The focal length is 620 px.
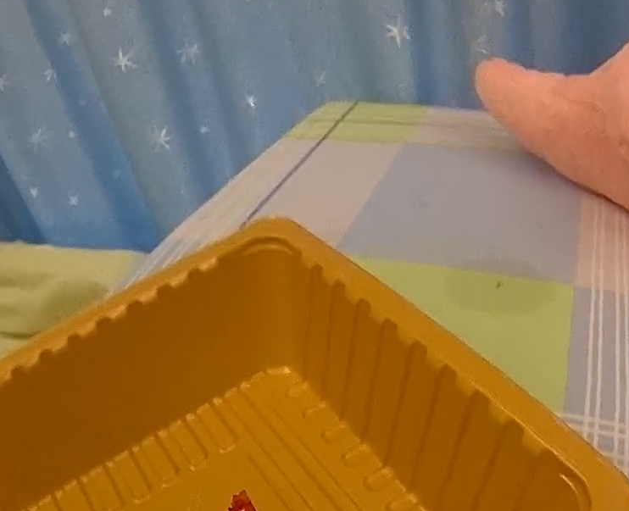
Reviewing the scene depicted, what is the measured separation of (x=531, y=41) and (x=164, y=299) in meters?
0.479

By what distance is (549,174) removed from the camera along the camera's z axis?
1.494 ft

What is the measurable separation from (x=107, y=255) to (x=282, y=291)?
583 millimetres

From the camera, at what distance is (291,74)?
2.311 feet

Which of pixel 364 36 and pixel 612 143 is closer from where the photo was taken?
pixel 612 143

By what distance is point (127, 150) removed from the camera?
2.773 feet

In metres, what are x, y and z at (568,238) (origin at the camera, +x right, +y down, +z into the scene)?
(0.160, -0.017, 0.382)

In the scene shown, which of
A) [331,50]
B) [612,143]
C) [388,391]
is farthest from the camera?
[331,50]

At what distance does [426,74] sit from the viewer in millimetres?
629

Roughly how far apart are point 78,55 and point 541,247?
2.423 ft

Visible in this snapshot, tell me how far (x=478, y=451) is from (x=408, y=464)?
0.146ft

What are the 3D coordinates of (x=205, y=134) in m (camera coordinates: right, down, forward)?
(-0.136, -0.160, 0.805)

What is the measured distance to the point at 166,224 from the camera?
896 mm

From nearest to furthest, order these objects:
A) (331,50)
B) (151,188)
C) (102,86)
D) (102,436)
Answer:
1. (102,436)
2. (331,50)
3. (102,86)
4. (151,188)

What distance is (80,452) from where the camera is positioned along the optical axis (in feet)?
0.888

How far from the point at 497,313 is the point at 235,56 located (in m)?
0.505

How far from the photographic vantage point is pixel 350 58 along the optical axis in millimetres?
658

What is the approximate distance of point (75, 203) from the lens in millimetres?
993

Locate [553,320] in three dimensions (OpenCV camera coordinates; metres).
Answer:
(0.127, 0.030, 0.321)

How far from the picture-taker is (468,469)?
0.212 m

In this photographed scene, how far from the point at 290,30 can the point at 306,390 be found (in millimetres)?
488

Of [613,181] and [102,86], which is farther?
[102,86]

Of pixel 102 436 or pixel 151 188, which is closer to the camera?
pixel 102 436
